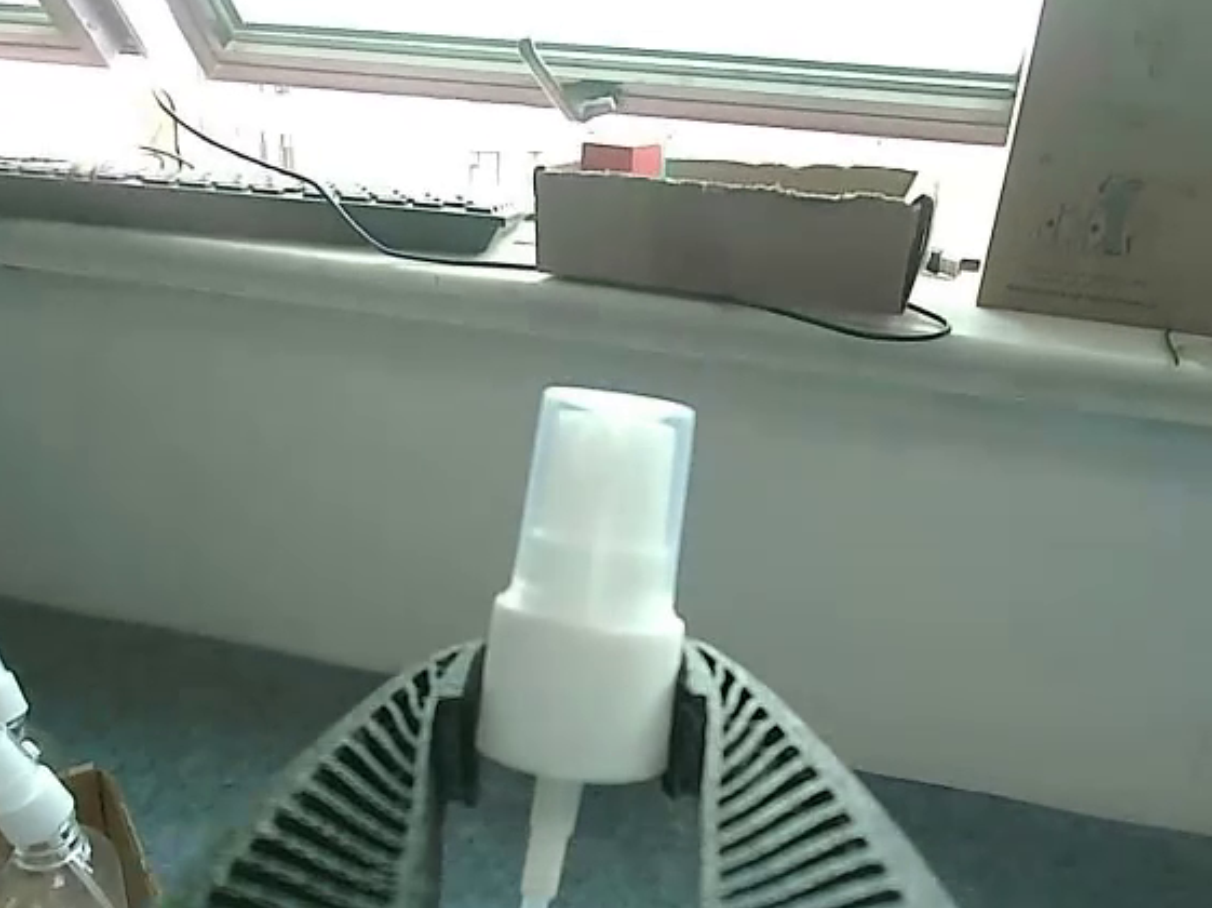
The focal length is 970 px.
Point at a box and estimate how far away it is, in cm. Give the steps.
Location: (802, 241)
Opposite edges: (538, 229), (925, 246)
Apparent size = sqrt((925 - 538)^2 + (246 - 229)^2) = 387 px
Physical size: about 17.7 cm
Distance from the camera = focal length * physical size / apparent size = 970 * 17.7 / 387 = 44.4 cm
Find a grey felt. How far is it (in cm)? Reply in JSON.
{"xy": [1085, 906], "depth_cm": 47.6}
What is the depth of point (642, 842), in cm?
50.0
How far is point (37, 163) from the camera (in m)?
0.558
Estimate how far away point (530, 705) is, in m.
0.117
